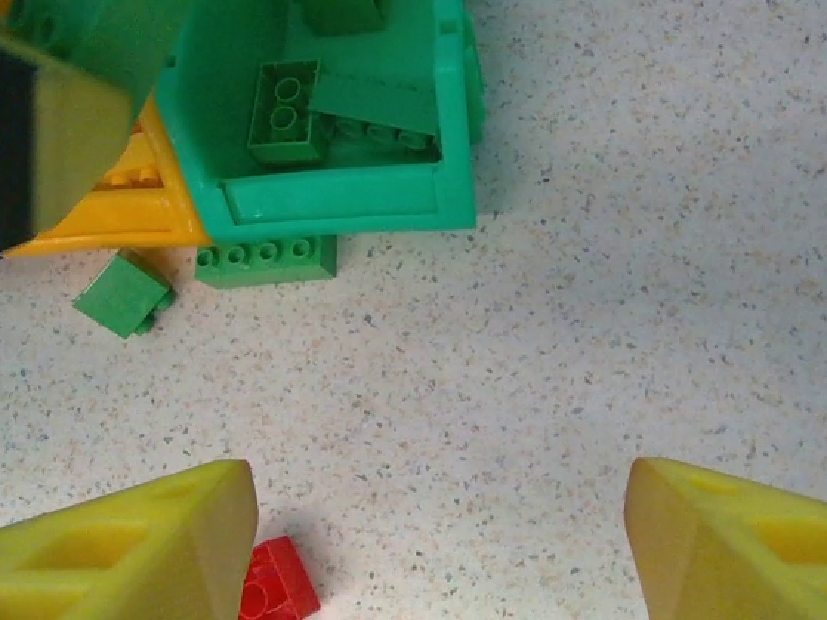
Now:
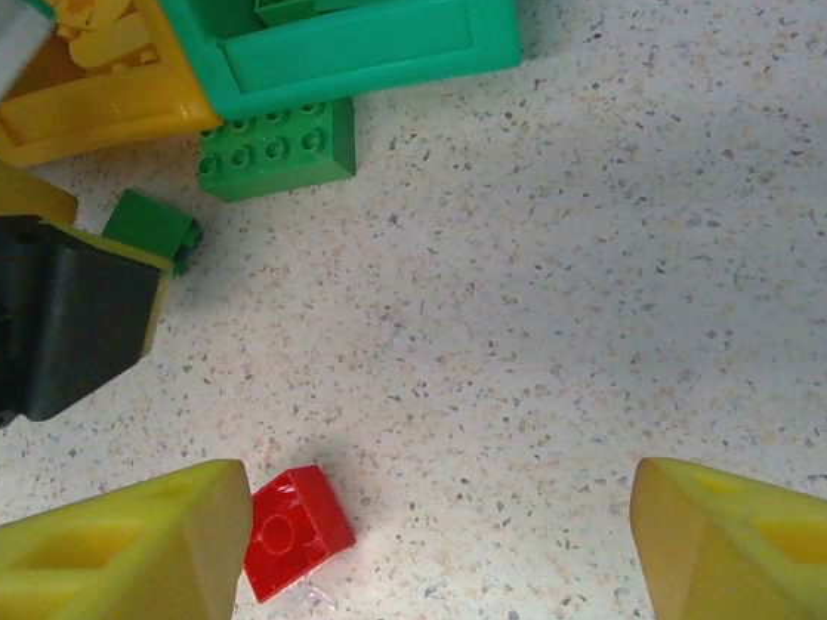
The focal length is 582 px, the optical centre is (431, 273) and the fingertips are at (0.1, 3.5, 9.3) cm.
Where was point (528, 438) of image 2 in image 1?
[475, 518]
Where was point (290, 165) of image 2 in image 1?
[280, 265]
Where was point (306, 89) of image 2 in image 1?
[294, 227]
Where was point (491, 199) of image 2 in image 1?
[453, 309]
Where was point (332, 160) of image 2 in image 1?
[318, 265]
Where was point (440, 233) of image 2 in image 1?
[408, 334]
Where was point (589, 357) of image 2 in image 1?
[528, 450]
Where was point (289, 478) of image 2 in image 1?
[265, 547]
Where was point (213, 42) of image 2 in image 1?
[214, 181]
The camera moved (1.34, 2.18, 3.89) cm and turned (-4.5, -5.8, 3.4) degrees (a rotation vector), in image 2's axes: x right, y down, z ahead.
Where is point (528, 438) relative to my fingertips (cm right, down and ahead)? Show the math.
In image 1: (475, 518)
Lens distortion: small
Corrected for the turn = (475, 518) rotated by (4.5, 5.8, -3.4) degrees = (546, 464)
Disparity in y = 464 - 438 = 26 px
Pixels from centre = 464 - 273 = 191 px
Depth = (focal length · move down - pixels from centre · move ahead) / disparity = (582 · 2.18 - 191 · 3.89) / 26 = (1268.76 - 742.99) / 26 = 525.77 / 26 = 20.2 cm
Right of the camera = (x - centre x) · depth / focal length = (528 - 431) · 20.2 / 582 = 3.4 cm
Down from the camera = (y - centre y) · depth / focal length = (438 - 273) · 20.2 / 582 = 5.7 cm
From the fingertips = (right, down, depth) - fingertips = (3.4, 5.7, 20.2) - (0.1, 3.5, 9.3) = (3.3, 2.2, 10.9) cm
Would closing now pinch that exact spot? no
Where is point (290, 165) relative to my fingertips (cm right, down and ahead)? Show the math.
In image 1: (280, 265)
Lens distortion: small
Corrected for the turn = (280, 265) rotated by (4.5, 5.8, -3.4) degrees = (340, 227)
Disparity in y = 227 - 165 = 62 px
Pixels from centre = 227 - 273 = -46 px
Depth = (focal length · move down - pixels from centre · move ahead) / disparity = (582 · 2.18 - (-46) · 3.89) / 62 = (1268.76 - (-178.94)) / 62 = 1447.7 / 62 = 23.4 cm
Right of the camera = (x - centre x) · depth / focal length = (290 - 431) · 23.4 / 582 = -5.7 cm
Down from the camera = (y - centre y) · depth / focal length = (165 - 273) · 23.4 / 582 = -4.3 cm
From the fingertips = (right, down, depth) - fingertips = (-5.7, -4.3, 23.4) - (0.1, 3.5, 9.3) = (-5.8, -7.8, 14.1) cm
Would closing now pinch that exact spot? no
